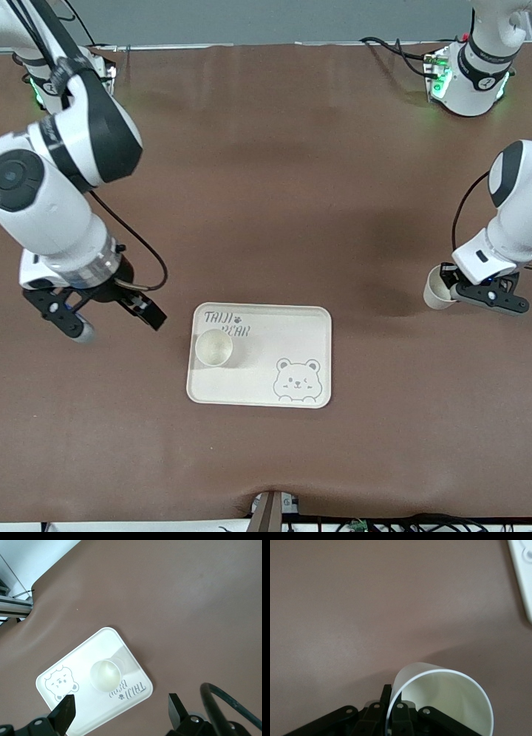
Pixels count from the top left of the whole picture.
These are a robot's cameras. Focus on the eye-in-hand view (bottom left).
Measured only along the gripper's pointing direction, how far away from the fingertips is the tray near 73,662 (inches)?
Approx. 11.5 inches.
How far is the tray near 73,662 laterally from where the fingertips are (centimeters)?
Looks like 15.5 centimeters left.
